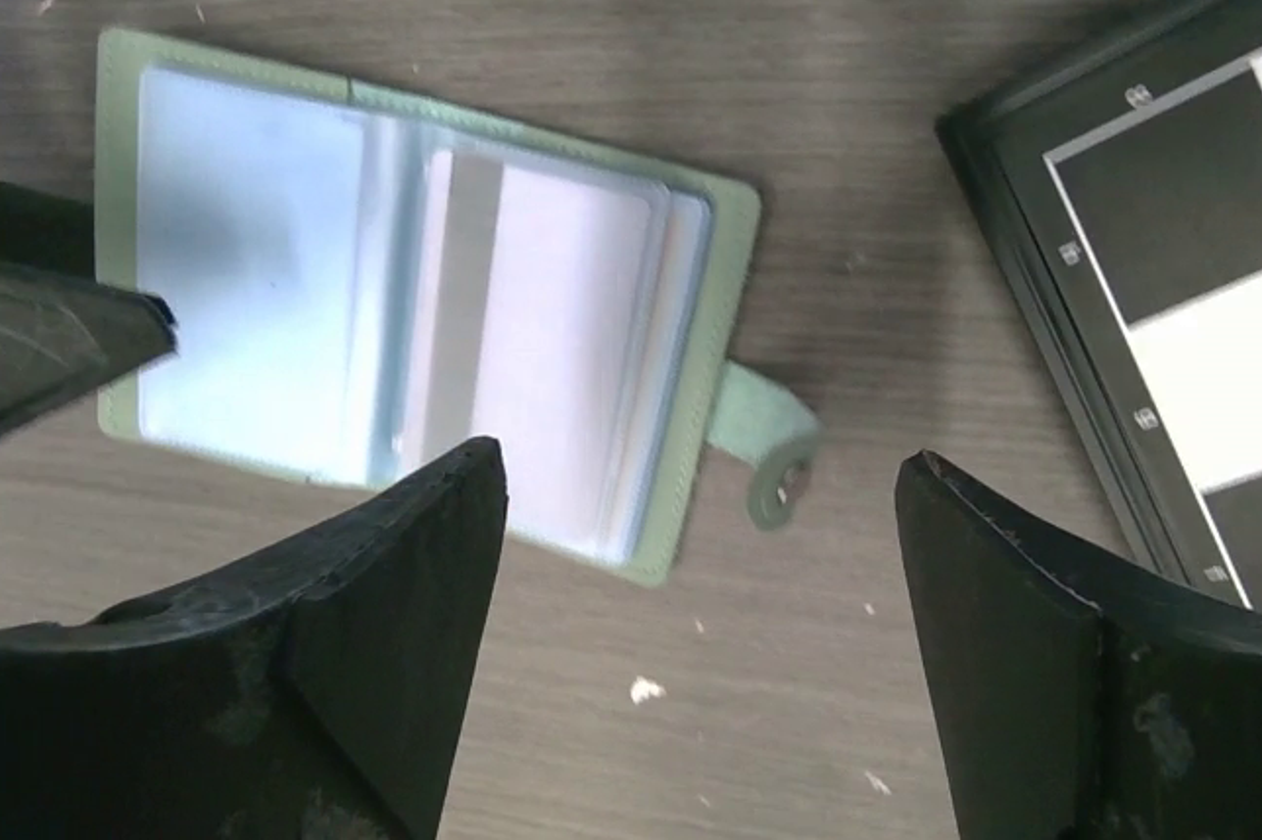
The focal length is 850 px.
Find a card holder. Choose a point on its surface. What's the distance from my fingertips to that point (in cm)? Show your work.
Where the fingertips would meet: pixel (698, 469), depth ≈ 14.9 cm
Card holder: pixel (443, 273), depth ≈ 20.0 cm
Forward = object depth − fingertip depth = 20.0 − 14.9 = 5.1 cm
Right of the fingertips ≈ -6.1 cm
Down from the fingertips ≈ -4.1 cm
Distance = √(forward² + right² + down²) = √(5.1² + (-6.1)² + (-4.1)²) = 8.9 cm
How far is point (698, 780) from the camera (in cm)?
23.6
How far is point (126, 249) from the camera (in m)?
0.210
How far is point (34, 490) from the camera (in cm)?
26.8
